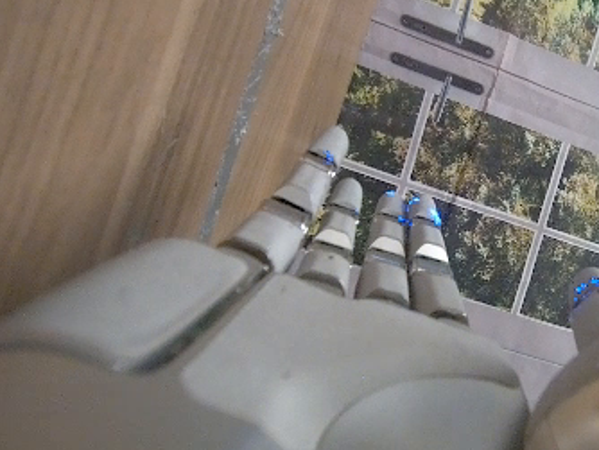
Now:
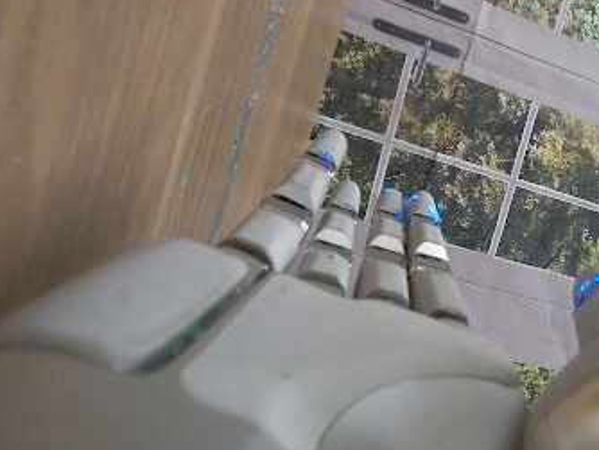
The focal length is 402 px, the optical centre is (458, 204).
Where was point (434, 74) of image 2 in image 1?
[455, 111]
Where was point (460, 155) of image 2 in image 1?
[481, 199]
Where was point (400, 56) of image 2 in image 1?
[419, 92]
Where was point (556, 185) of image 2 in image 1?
[589, 235]
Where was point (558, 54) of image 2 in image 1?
[590, 92]
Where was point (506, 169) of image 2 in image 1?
[533, 216]
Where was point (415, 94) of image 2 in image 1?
[433, 132]
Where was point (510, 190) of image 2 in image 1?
[537, 240]
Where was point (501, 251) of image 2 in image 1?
[526, 308]
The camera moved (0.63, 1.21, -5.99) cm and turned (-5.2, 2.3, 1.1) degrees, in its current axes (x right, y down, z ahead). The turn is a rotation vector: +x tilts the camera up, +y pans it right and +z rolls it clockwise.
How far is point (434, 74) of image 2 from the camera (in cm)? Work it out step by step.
Match in image 1: (455, 111)
Lens distortion: small, but non-square pixels can throw off triangulation
Depth by eye ~ 57.5 cm
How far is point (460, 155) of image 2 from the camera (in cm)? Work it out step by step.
Match in image 1: (481, 199)
Lens distortion: small
With the camera's turn undone = (481, 199) rotated by (5.2, -2.3, -1.1) degrees = (464, 162)
Shift in y = 162 - 155 = 7 px, too small to triangulate
Depth by eye ~ 59.9 cm
